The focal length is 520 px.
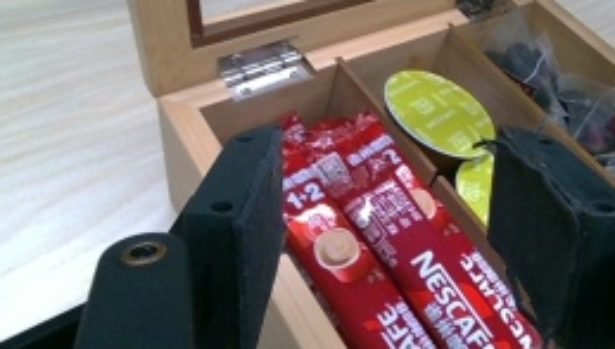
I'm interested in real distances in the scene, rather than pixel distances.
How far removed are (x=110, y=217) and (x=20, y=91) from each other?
0.100 metres

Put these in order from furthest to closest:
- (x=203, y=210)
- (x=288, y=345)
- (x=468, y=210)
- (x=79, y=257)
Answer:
(x=79, y=257) → (x=468, y=210) → (x=288, y=345) → (x=203, y=210)

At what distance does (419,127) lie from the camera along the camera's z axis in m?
0.207

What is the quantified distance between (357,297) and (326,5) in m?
0.128

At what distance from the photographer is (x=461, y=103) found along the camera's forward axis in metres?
0.228

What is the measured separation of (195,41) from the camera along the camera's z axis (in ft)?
0.660

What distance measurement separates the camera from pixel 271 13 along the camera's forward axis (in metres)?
0.214

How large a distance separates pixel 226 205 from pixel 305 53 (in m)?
0.163

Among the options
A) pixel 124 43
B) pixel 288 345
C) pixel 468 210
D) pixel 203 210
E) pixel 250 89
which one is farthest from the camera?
pixel 124 43

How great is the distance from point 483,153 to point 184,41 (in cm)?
12.9

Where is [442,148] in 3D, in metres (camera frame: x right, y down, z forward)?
(0.055, -0.011, 0.204)

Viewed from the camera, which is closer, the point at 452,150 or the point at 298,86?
the point at 452,150

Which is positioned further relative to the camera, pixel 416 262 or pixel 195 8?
pixel 195 8

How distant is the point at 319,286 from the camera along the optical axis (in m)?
0.169

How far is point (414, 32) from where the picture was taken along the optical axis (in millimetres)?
248

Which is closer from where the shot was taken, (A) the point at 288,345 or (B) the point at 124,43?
(A) the point at 288,345

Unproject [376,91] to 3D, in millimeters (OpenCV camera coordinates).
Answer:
(35, -42, 255)

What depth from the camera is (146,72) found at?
203mm

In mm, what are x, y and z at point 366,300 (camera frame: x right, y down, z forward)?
(19, 40, 166)

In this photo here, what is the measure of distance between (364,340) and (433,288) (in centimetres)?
2.8

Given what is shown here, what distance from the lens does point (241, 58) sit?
215 millimetres

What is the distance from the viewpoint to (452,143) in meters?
0.207

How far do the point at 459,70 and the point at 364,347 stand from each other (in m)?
0.158
